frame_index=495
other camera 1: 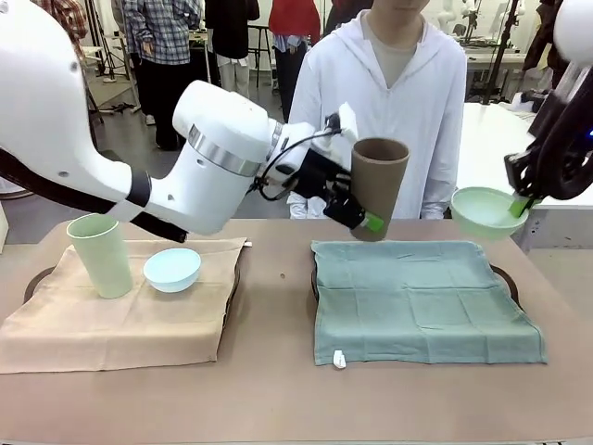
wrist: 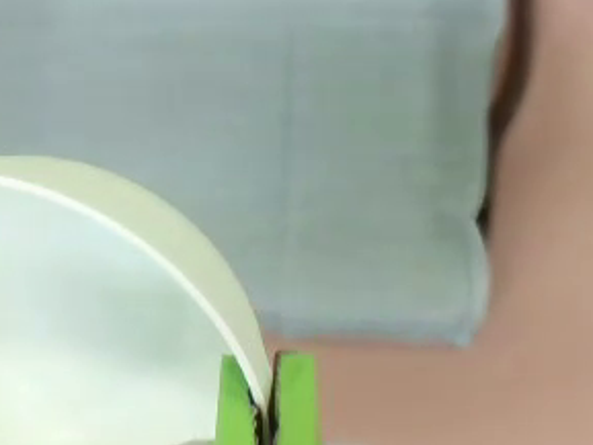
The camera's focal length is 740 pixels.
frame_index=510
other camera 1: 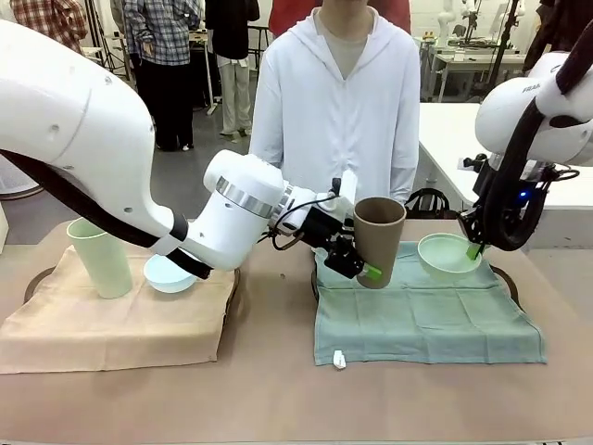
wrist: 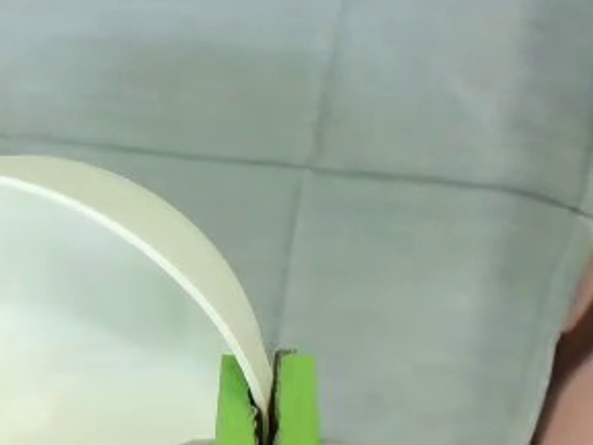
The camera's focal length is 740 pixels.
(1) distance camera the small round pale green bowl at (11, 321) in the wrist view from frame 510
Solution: ~17.8 cm
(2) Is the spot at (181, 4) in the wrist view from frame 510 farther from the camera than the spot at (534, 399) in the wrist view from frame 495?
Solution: nope
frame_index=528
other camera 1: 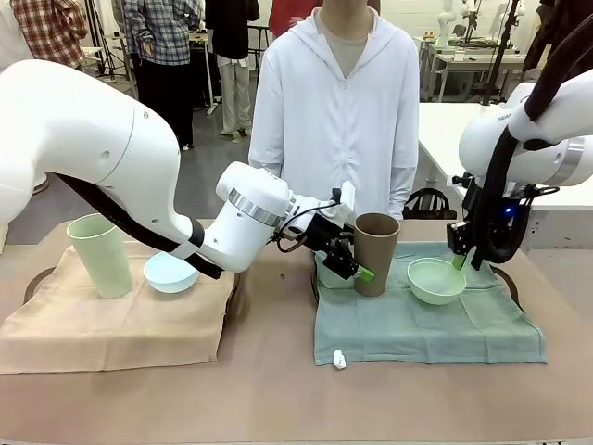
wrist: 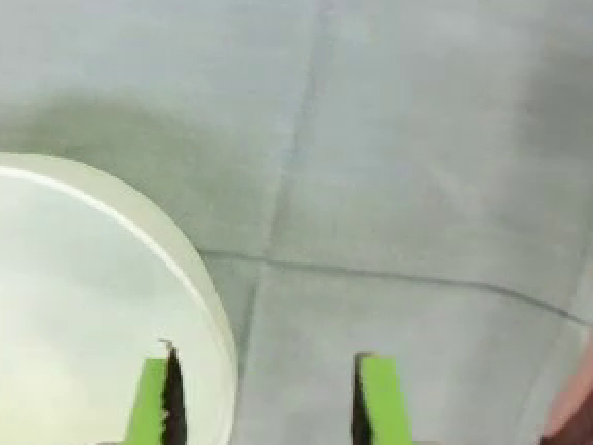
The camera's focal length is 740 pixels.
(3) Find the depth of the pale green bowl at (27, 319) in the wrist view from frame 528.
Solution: ~18.8 cm
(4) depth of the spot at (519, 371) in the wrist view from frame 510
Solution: ~25.8 cm
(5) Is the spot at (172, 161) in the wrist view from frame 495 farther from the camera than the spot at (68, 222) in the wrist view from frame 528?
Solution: yep
